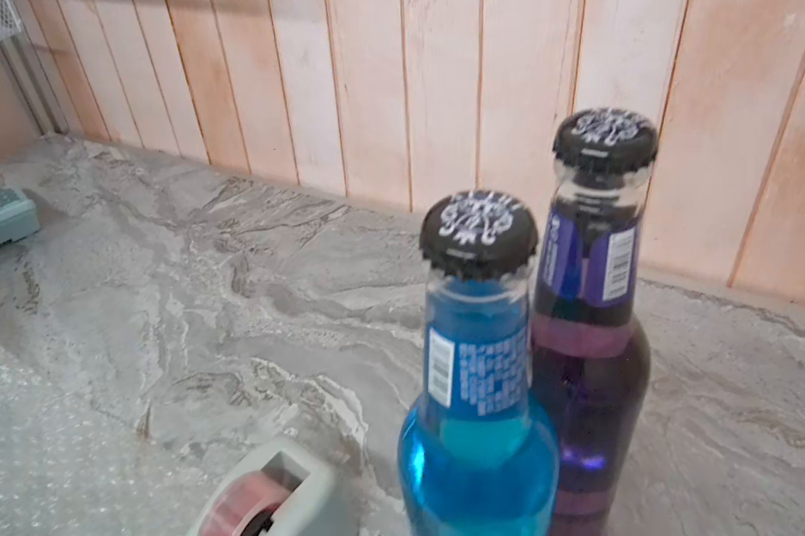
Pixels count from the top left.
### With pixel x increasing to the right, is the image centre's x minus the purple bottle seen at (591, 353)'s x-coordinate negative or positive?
Negative.

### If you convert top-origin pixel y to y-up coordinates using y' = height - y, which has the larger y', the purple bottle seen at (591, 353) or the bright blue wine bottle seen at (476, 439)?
The purple bottle.

